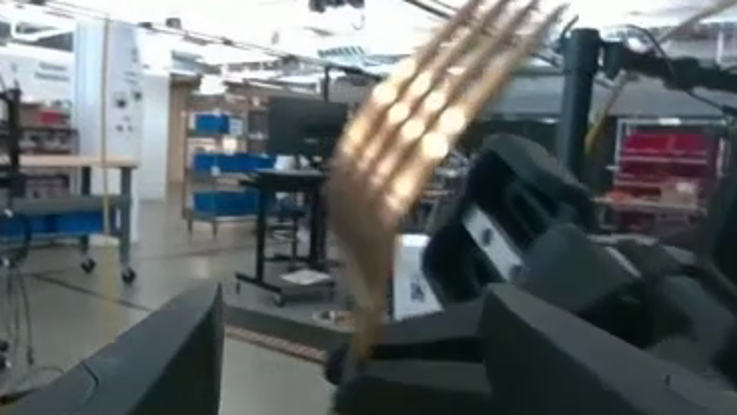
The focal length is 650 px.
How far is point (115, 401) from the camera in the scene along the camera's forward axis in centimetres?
6.3

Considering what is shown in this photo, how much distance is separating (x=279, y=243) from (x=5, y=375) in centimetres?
288.6

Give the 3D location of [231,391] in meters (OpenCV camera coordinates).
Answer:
(-0.655, 0.871, 3.027)

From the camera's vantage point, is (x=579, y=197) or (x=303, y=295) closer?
(x=579, y=197)

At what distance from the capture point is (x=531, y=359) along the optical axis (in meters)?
0.09

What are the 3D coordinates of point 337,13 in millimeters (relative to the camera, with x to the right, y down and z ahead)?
(-313, -1856, 6172)

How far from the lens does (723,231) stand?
0.17 meters

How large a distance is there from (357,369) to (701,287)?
3.79 inches

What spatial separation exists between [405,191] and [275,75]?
6.34 metres

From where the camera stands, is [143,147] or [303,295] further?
[143,147]

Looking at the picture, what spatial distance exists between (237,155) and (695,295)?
231.49 inches

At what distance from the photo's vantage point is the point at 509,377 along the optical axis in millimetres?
99

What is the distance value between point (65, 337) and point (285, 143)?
1.92 metres

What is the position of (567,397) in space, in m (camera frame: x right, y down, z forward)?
(0.024, 0.023, 0.083)

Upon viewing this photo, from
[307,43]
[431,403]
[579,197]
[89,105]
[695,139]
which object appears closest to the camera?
[431,403]

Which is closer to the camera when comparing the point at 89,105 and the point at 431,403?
the point at 431,403

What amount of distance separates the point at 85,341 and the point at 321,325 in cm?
140.7

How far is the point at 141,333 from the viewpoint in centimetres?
8.2

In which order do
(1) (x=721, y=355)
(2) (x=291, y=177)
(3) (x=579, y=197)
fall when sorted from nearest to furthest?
1. (1) (x=721, y=355)
2. (3) (x=579, y=197)
3. (2) (x=291, y=177)

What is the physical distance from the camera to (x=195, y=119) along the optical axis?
6186 millimetres

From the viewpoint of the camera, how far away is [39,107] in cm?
549.4

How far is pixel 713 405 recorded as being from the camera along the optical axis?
0.07 m

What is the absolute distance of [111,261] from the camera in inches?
205.04
